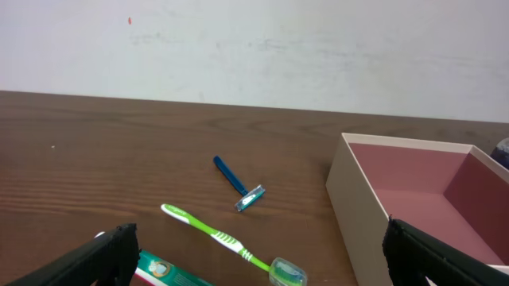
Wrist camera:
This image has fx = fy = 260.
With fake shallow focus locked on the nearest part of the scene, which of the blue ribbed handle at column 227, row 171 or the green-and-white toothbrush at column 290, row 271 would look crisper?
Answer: The green-and-white toothbrush.
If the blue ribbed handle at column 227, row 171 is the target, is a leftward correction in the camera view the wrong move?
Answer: No.
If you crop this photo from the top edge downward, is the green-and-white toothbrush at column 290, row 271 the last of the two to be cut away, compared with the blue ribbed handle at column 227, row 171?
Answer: Yes.
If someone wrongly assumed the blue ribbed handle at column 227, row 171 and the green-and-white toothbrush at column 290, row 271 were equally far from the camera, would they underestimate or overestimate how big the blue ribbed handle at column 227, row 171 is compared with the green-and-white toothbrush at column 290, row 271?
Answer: Underestimate.
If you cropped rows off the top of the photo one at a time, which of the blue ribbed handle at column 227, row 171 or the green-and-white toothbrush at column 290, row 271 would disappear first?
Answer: The blue ribbed handle.
